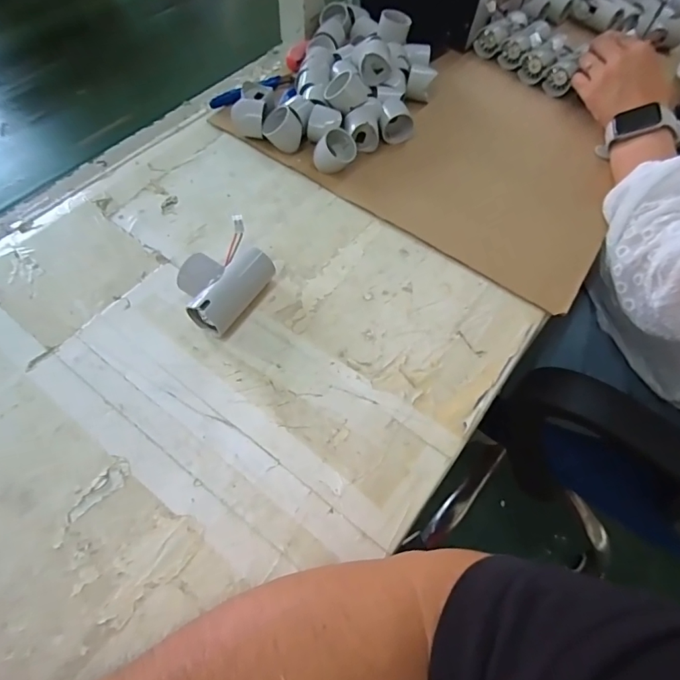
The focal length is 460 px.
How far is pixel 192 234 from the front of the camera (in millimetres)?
421

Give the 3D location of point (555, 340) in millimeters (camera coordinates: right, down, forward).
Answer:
(265, 0, 564)

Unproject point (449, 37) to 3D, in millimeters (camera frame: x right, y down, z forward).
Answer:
(141, -390, 590)

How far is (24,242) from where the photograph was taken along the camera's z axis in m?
0.405

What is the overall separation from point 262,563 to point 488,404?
20.2cm

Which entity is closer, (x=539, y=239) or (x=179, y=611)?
(x=179, y=611)

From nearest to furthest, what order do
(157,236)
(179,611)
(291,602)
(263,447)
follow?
(291,602) → (179,611) → (263,447) → (157,236)

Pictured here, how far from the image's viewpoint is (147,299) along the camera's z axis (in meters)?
0.384

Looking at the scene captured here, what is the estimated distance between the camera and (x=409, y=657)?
0.207m

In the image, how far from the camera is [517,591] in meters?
0.209

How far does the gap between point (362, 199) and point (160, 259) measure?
200mm

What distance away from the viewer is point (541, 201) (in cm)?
45.7

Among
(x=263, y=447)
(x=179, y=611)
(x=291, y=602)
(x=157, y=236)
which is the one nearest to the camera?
(x=291, y=602)

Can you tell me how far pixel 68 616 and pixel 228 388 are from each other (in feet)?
0.550

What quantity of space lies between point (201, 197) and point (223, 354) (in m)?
0.173

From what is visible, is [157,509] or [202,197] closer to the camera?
[157,509]

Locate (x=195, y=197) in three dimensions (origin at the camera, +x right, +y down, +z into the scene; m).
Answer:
(-0.139, -0.137, 0.440)

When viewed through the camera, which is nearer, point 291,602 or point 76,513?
point 291,602

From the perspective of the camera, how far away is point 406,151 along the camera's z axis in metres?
0.490

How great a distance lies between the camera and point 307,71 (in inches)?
19.69

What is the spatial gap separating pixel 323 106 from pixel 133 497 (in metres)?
0.399

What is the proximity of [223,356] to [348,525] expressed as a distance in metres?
0.158

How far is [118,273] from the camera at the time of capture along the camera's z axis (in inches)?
15.42
